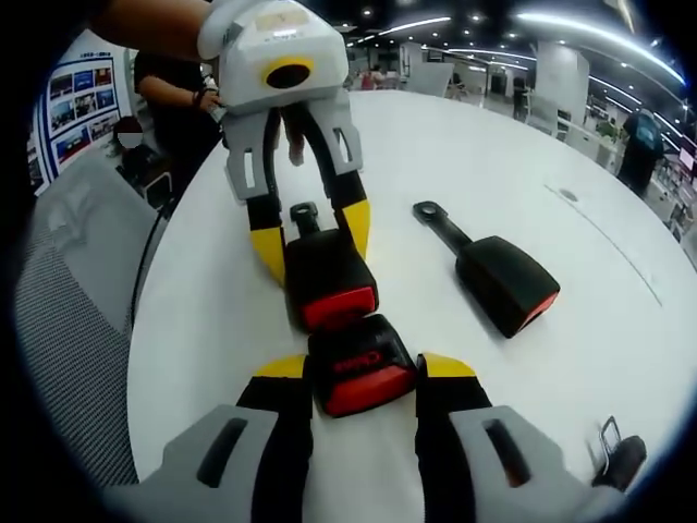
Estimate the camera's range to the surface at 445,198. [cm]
23.8 centimeters.
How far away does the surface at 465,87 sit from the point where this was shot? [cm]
I'd say 357.0 centimeters.
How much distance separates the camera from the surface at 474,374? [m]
The surface at 474,374 sits about 0.076 meters away.
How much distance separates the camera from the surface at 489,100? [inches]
Roughly 129.0 inches.
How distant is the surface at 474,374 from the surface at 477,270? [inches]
That's roughly 3.2 inches.
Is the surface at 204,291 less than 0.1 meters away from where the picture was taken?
no
